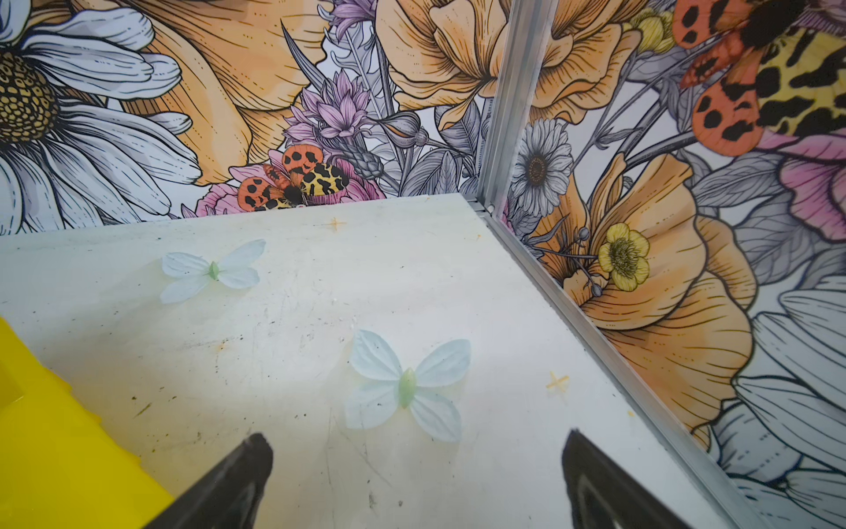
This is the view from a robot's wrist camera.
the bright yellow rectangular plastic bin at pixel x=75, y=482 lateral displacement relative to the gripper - Left by 13.2cm.
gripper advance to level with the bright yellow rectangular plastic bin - 0.8cm.
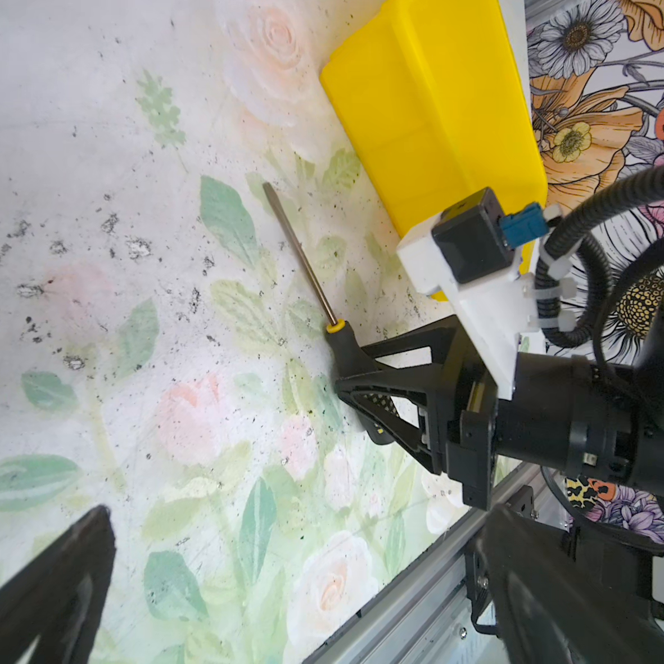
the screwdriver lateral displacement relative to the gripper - Right by 3.8cm.
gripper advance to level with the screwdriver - 16.3cm.
